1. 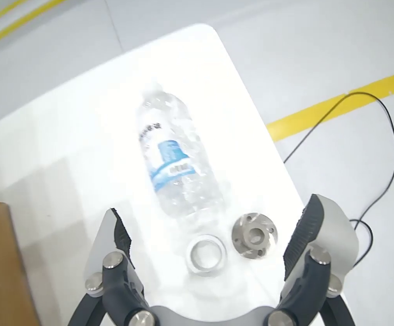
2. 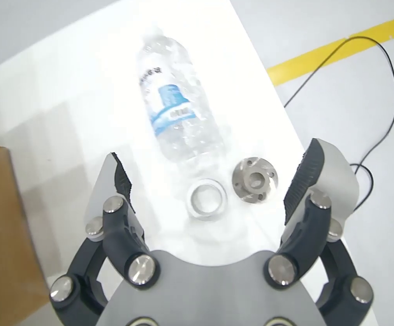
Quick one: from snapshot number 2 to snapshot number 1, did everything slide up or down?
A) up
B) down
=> B
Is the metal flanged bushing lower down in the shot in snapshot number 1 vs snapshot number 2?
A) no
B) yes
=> B
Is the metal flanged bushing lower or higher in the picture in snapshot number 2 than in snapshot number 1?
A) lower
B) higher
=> B
